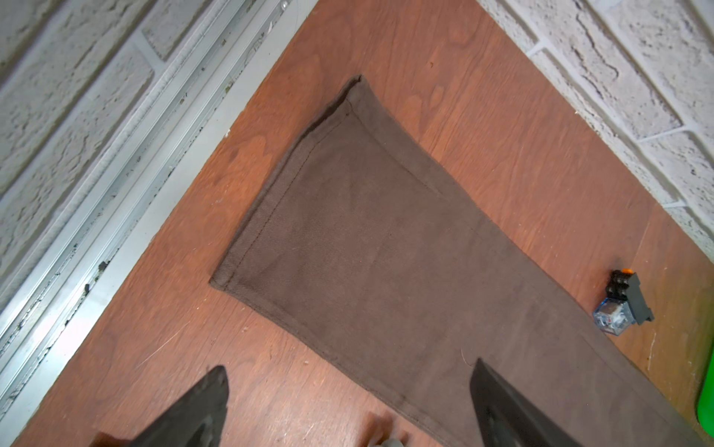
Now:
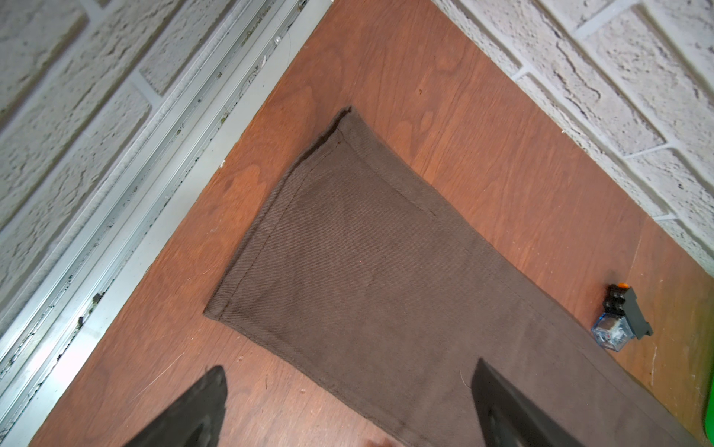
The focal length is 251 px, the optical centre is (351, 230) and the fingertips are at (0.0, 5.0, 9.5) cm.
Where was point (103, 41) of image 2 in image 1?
out of view
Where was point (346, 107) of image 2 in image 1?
[356, 76]
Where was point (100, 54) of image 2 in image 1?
[101, 9]
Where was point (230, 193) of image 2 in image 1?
[235, 163]
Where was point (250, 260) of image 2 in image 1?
[256, 232]
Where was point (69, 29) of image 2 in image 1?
out of view
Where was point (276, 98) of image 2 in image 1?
[282, 67]
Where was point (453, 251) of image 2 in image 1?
[458, 231]
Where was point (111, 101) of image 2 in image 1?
[112, 62]
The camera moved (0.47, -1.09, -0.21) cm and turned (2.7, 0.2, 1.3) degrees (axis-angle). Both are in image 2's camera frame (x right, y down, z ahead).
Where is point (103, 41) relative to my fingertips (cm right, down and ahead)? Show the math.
Same point in image 1: out of view, so can't triangulate
Estimated depth ~ 16.8 cm
Right of the camera ~ -16.7 cm
Down from the camera ~ -11.9 cm
From the fingertips = (right, down, depth) - fingertips = (-16.7, -11.9, 16.8) - (0.0, 5.0, 9.5) = (-16.7, -16.9, 7.3) cm
Between the fingers? no
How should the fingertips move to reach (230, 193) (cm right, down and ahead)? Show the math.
Same point in image 1: (235, 163)
Lens distortion: small, but non-square pixels can throw off triangulation
Estimated depth ~ 22.8 cm
Right of the camera ~ -11.0 cm
Down from the camera ~ -3.2 cm
From the fingertips = (right, down, depth) - fingertips = (-11.0, -3.2, 22.8) - (0.0, 5.0, 9.5) = (-11.0, -8.2, 13.3) cm
Between the fingers? no
